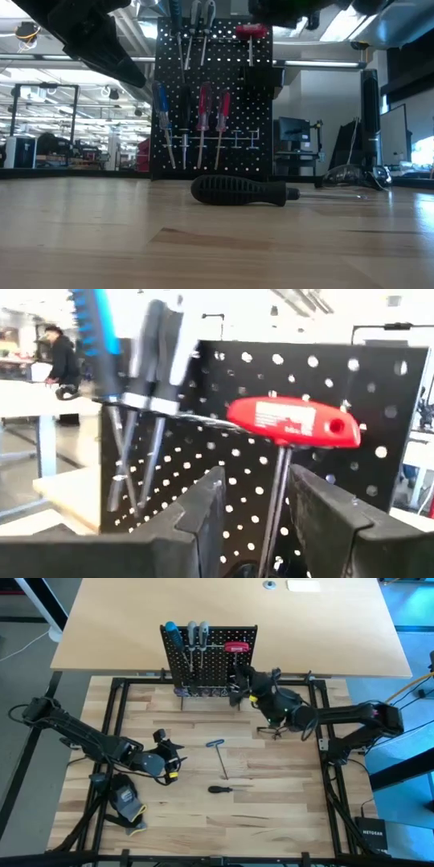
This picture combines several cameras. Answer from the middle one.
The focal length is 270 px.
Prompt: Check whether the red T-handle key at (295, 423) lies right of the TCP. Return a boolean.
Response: True

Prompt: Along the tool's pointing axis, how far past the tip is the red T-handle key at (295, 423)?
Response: 43 mm.

